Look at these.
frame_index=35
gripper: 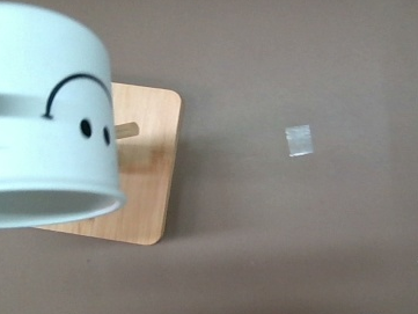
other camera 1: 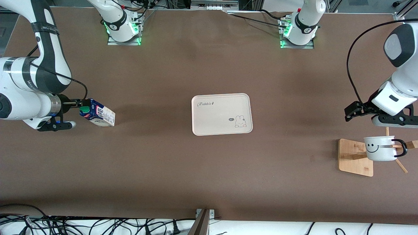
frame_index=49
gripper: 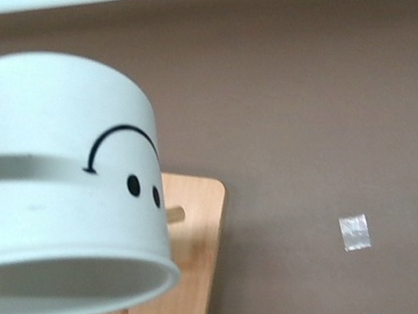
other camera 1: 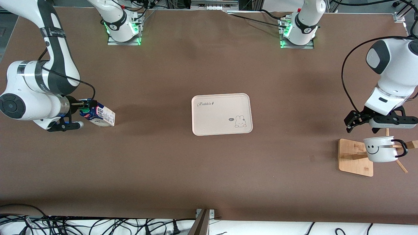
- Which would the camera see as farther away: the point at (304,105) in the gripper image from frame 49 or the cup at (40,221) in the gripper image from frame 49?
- The point at (304,105) in the gripper image from frame 49 is farther.
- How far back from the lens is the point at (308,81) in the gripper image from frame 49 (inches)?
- Depth: 18.0 inches.
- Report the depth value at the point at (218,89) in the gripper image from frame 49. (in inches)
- Looks like 18.7 inches.
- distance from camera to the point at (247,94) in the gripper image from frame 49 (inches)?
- Roughly 18.4 inches from the viewpoint.
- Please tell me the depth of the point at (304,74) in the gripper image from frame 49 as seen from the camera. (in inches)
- Around 18.1 inches.
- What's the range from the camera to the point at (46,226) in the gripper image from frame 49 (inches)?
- I'd say 5.3 inches.
